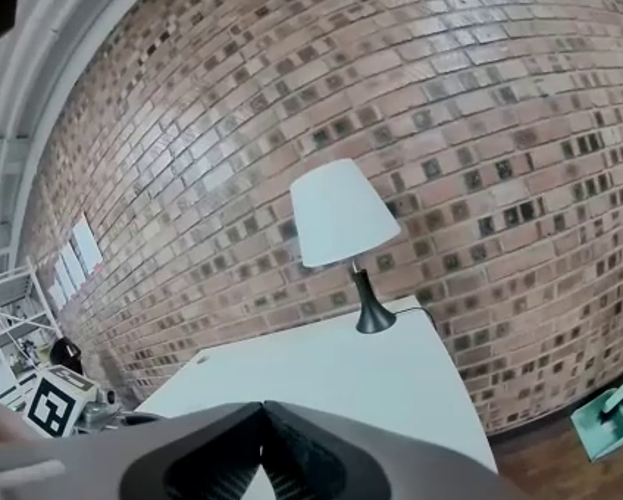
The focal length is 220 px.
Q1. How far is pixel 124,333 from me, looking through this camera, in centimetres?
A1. 89.7 centimetres.

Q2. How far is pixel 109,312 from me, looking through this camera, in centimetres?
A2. 89.6 centimetres.

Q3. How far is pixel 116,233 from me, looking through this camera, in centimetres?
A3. 78.2 centimetres.

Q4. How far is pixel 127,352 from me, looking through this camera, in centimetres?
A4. 92.6 centimetres.

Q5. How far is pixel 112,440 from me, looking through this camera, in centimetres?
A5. 3.6 centimetres.

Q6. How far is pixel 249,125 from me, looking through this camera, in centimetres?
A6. 61.2 centimetres.

